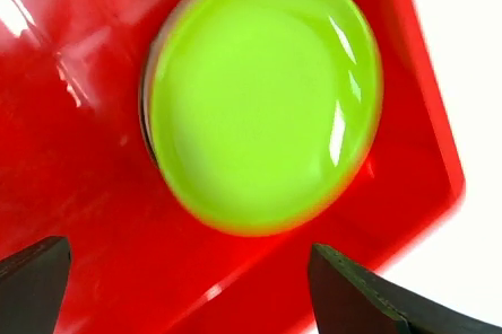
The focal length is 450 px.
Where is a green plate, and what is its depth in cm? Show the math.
Pixel: (259, 112)
Endpoints: (153, 152), (375, 41)
Apparent span = √((375 - 153)² + (152 - 41)²) = 248 px
Real span ≈ 14.6 cm
Distance = focal length · real span / apparent span = 450 · 14.6 / 248 = 26.5 cm
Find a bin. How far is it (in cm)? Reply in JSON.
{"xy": [11, 152], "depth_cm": 26.5}
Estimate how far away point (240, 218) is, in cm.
27.3
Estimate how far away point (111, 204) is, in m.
0.297
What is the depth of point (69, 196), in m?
0.285
